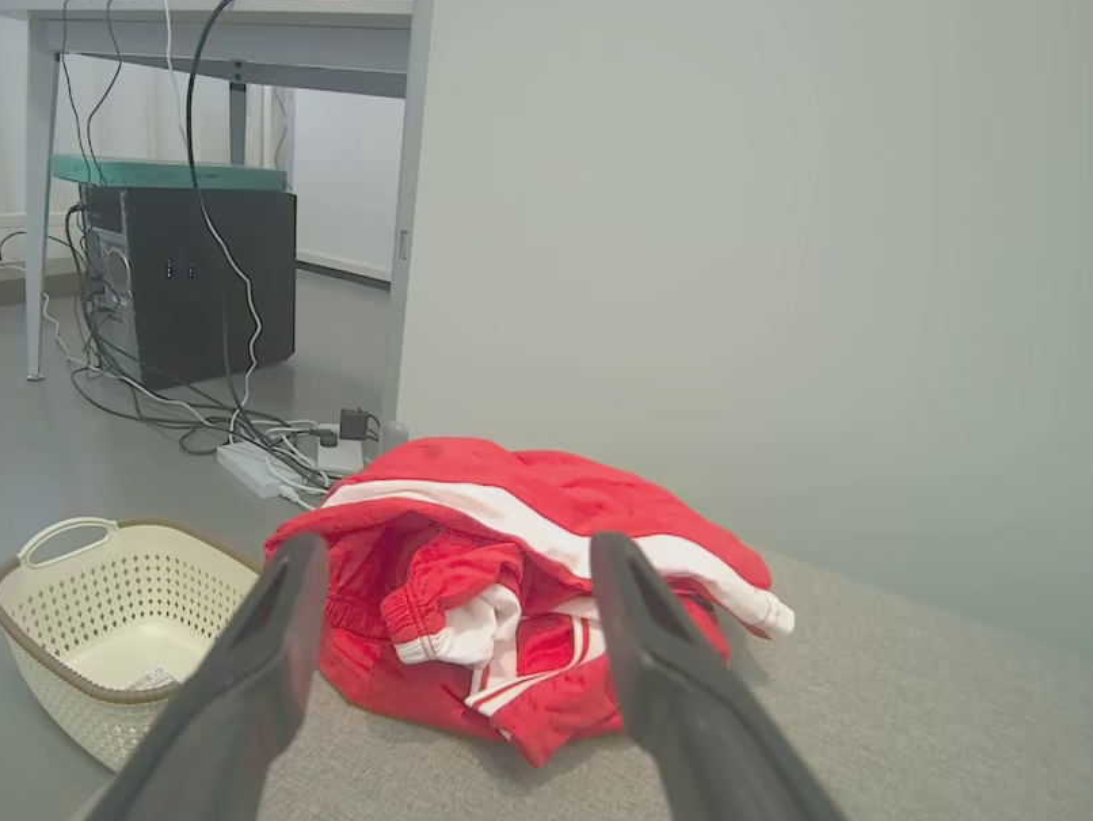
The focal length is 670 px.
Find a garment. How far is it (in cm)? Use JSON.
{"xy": [511, 589], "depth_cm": 30.4}
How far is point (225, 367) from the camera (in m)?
1.766
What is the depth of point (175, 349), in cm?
161.2
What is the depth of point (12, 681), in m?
0.796
